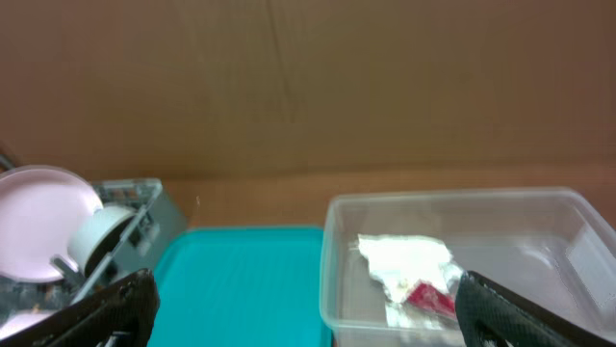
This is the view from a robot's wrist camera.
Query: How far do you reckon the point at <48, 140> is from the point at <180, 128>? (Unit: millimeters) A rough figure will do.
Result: 359
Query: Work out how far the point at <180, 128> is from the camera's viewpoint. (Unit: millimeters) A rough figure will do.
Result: 652
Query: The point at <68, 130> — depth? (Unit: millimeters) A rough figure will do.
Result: 704
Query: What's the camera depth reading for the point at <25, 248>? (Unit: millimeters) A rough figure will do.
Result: 485
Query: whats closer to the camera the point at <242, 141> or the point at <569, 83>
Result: point at <569, 83>
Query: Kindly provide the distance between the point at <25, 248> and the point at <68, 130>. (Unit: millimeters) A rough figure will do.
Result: 321
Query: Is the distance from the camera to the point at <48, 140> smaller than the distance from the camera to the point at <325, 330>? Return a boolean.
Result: False
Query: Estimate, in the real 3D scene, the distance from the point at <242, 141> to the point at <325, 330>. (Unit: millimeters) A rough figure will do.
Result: 397
